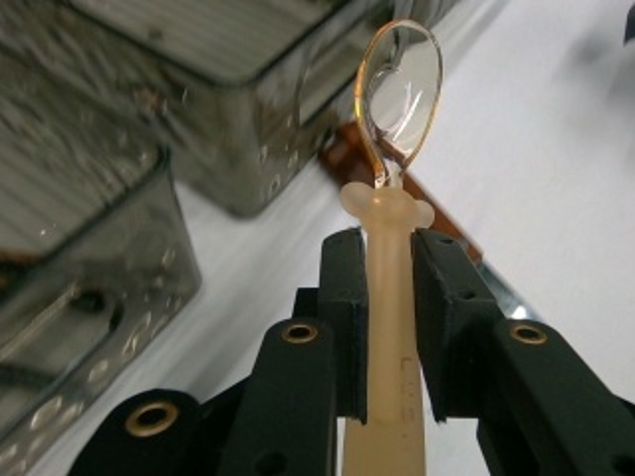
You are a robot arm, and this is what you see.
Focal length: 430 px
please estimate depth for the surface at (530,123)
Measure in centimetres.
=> 25.4 centimetres
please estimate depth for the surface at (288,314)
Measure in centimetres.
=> 18.1 centimetres
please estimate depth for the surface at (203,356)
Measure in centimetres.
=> 17.0 centimetres
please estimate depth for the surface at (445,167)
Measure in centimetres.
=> 22.9 centimetres
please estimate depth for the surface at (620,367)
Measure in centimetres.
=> 17.8 centimetres
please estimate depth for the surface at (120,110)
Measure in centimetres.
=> 18.7 centimetres
